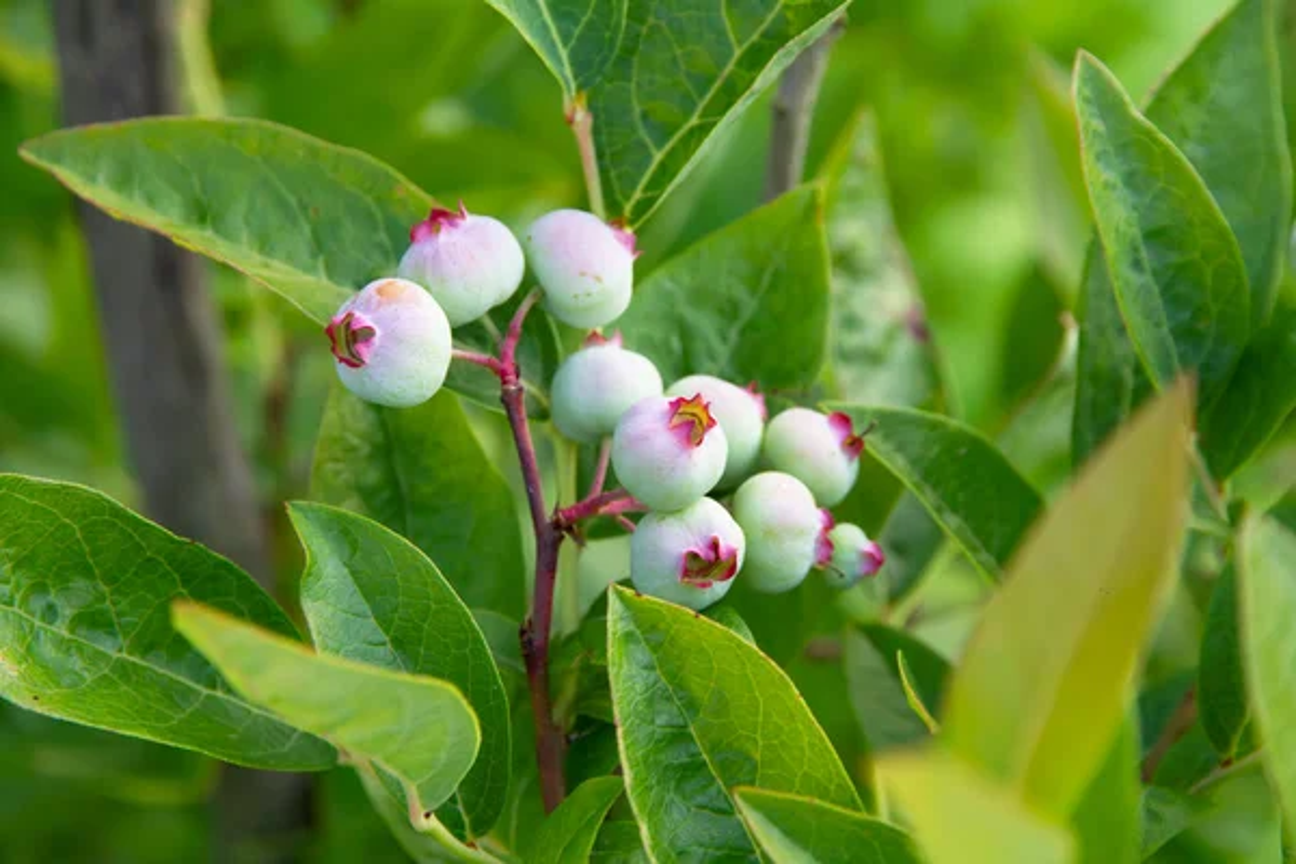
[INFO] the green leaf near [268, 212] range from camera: 18.8 centimeters
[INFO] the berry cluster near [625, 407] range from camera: 17.9 centimeters
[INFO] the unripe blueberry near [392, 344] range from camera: 17.0 centimeters
